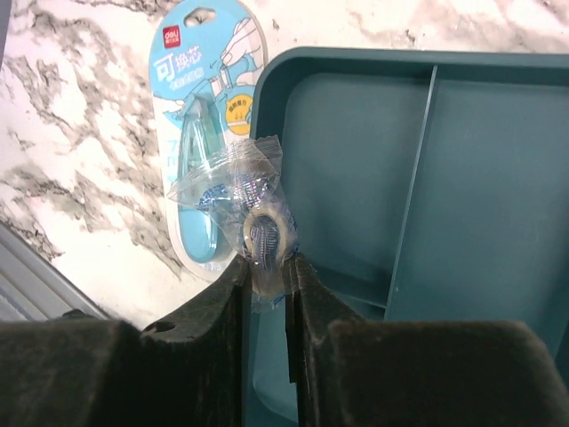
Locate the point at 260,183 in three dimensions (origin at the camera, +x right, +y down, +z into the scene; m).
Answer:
(-0.011, -0.013, 0.145)

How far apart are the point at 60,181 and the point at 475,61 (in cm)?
28.9

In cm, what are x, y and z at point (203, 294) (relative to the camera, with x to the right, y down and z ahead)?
(-2.3, 2.2, 9.7)

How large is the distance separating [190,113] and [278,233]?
0.095 meters

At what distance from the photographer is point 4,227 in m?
0.312

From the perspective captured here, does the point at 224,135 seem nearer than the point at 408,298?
No

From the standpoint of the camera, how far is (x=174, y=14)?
8.17 inches

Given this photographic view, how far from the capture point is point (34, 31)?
0.850 ft

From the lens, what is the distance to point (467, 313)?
0.163 meters

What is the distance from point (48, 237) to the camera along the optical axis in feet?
0.948

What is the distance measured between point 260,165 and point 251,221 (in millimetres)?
24

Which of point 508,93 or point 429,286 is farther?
point 429,286

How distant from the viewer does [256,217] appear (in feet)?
0.489

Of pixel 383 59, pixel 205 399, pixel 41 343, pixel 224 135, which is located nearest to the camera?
pixel 41 343

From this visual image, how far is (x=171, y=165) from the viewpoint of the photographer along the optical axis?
0.740 feet

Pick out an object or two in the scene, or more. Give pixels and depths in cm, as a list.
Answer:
- flat teal divided tray (356,133): 17.2 cm

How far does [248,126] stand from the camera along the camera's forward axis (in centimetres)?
19.8

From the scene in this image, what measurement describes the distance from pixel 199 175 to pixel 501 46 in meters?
0.141
